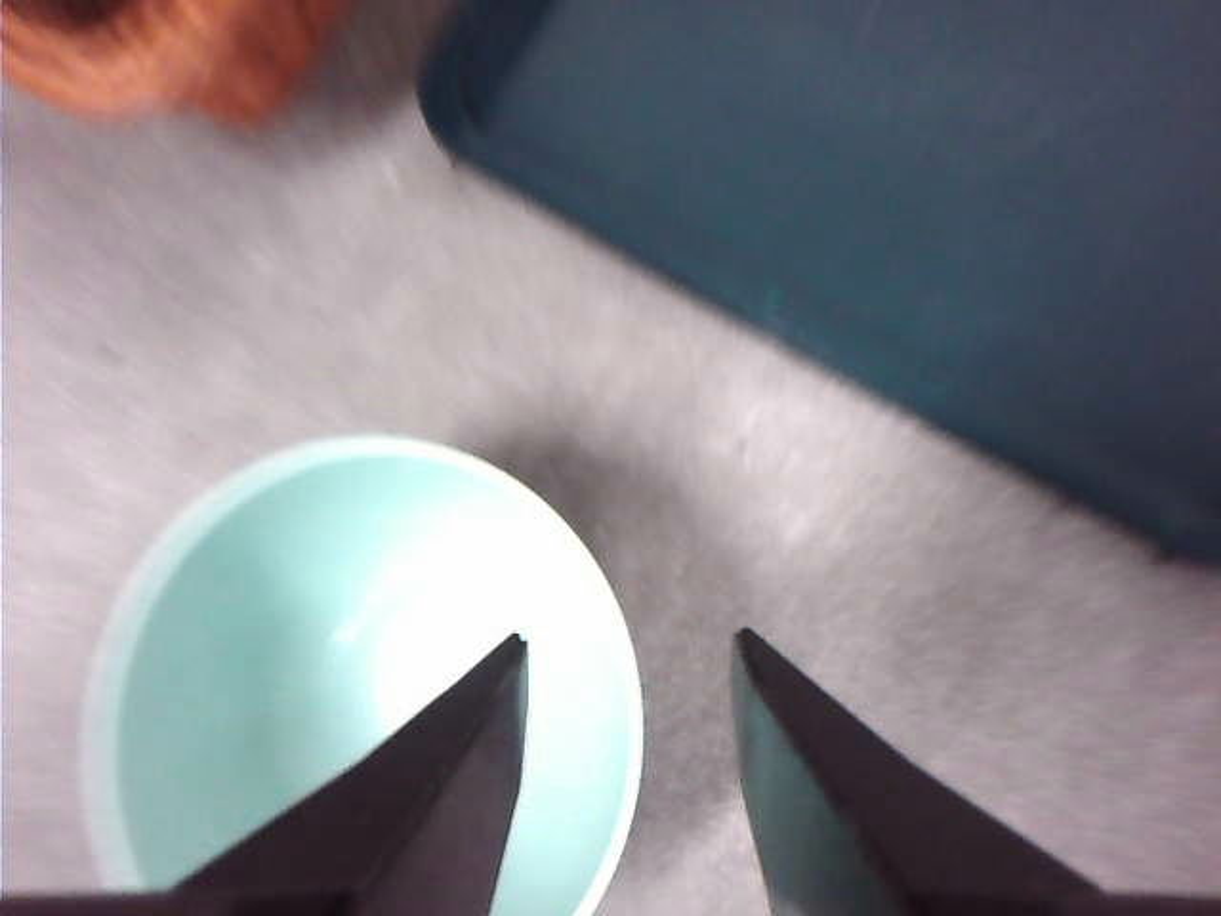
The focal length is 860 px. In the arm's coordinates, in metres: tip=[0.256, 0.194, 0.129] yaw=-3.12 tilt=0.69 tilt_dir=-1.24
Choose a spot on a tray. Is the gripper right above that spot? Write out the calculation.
Tray: at (859, 228)
Where the gripper would land: (720, 683)
Gap right in the picture ~ 0.040 m
Gap up in the picture ~ 0.118 m
Picture right, in the arm's axes = (cos(yaw), sin(yaw)) = (cos(-3.12), sin(-3.12)) = (-1.000, -0.022)
Picture up, in the arm's axes = (-sin(yaw), cos(yaw)) = (0.022, -1.000)
Move = gap right * picture right + gap up * picture up = 0.040 * (-1.000, -0.022) + 0.118 * (0.022, -1.000) = (-0.037, -0.119) m
Target = tip + move = (0.256, 0.194) + (-0.037, -0.119) = (0.219, 0.075) m
Length of the move = sqrt((-0.037)**2 + (-0.119)**2) = 0.125 m
Lined up (within 0.02 m)? 0.125 >= 0.02, so no
